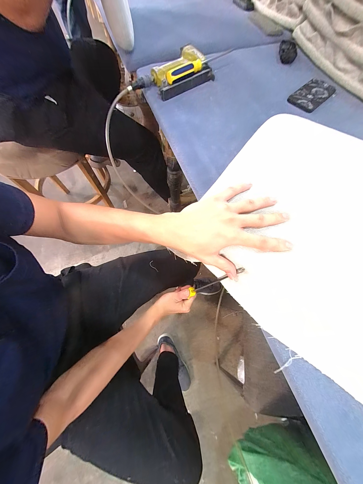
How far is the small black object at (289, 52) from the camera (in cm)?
55.9
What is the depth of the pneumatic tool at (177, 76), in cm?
47.5
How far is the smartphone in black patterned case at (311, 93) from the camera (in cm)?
48.2
